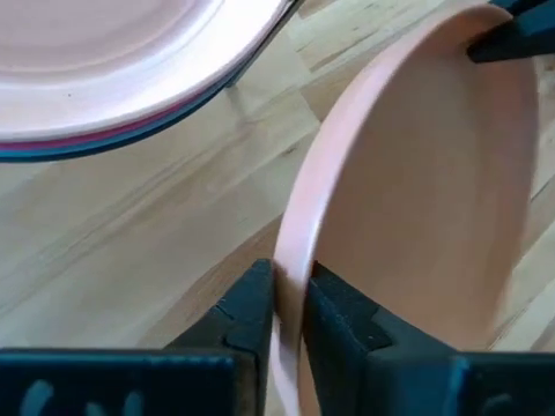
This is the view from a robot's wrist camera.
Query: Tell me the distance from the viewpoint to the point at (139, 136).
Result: 12.3 cm
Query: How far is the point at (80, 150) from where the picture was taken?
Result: 11.3 cm
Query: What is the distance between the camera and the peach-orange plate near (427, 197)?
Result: 17.5 cm
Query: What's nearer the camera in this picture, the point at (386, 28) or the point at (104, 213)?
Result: The point at (104, 213)
